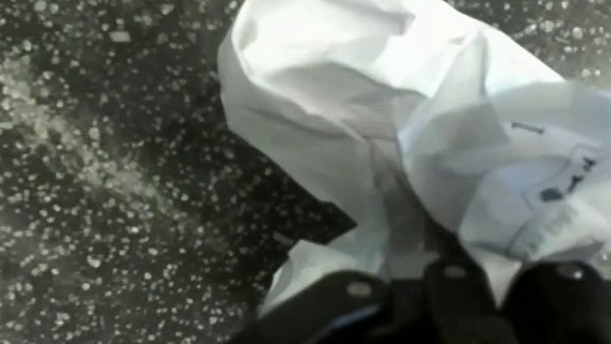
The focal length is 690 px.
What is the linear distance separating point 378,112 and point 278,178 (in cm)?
5.5

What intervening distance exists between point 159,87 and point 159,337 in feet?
0.261

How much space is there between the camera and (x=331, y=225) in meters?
0.203

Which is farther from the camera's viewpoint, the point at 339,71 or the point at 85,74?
the point at 85,74

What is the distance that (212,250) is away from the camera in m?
0.209

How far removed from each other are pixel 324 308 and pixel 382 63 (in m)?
0.060

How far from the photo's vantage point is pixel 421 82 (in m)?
0.149

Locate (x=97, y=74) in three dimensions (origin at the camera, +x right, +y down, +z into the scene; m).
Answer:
(-0.058, -0.027, 0.194)

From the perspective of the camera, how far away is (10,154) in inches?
8.01

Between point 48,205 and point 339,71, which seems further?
point 48,205

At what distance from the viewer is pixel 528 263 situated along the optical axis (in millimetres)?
138

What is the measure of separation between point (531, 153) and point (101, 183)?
0.125 m

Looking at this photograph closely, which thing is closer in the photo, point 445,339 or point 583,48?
point 445,339

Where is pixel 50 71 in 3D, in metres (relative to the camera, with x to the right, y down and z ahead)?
(-0.070, -0.028, 0.195)

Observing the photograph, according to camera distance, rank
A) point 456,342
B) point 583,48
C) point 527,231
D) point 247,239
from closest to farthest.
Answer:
point 456,342, point 527,231, point 583,48, point 247,239

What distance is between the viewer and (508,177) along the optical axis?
0.139 metres

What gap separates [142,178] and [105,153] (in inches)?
0.50

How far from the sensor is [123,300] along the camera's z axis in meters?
0.216

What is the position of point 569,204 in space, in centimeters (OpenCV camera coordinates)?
(5.1, 0.6, 13.1)

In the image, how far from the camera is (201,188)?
20.3cm

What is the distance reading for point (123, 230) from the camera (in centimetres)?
20.9

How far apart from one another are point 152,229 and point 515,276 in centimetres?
11.2

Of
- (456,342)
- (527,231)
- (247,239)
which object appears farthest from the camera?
(247,239)
